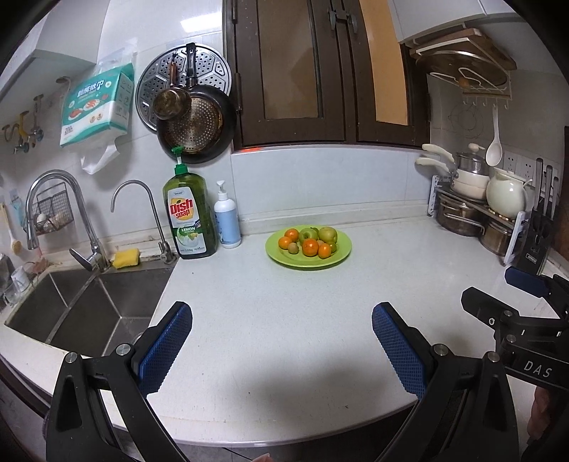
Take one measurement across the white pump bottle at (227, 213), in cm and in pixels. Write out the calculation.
True size: about 6.0 cm
Edges: (215, 216), (237, 212)
Apparent size = sqrt((237 - 215)^2 + (216 - 212)^2) = 22 px
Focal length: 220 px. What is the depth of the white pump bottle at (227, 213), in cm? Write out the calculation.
Depth = focal length * true size / apparent size = 220 * 6.0 / 22 = 60.0 cm
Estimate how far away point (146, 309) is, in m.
0.61
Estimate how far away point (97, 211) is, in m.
0.56
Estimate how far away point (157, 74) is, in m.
0.41
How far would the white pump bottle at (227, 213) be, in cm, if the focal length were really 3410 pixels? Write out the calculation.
Depth = focal length * true size / apparent size = 3410 * 6.0 / 22 = 930.0 cm
